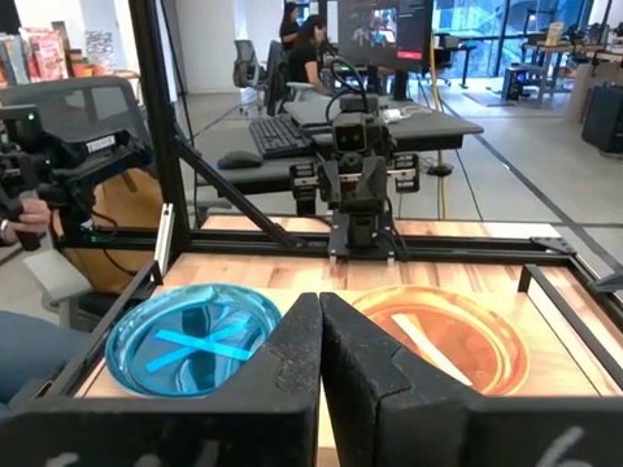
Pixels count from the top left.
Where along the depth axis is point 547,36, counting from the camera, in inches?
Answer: about 211 inches
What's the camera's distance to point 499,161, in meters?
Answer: about 3.98 meters
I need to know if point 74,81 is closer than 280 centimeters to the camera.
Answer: yep
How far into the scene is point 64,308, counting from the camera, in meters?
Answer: about 1.05 meters
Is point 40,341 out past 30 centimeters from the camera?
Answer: yep
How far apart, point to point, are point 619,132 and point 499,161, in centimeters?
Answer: about 120 centimeters
